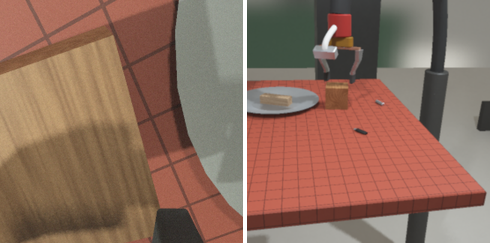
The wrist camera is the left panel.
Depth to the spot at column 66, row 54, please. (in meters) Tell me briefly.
Estimated at 0.077 meters.
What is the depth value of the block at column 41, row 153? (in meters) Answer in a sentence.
I'd estimate 0.084 meters.
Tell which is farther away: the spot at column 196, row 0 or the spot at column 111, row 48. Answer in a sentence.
My answer is the spot at column 196, row 0.
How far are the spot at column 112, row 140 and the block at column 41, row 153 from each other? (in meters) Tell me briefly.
About 0.019 meters apart.
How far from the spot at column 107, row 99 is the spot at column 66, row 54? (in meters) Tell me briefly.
Close to 0.015 meters.
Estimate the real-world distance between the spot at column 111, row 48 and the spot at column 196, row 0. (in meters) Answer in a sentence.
That's roughly 0.054 meters.
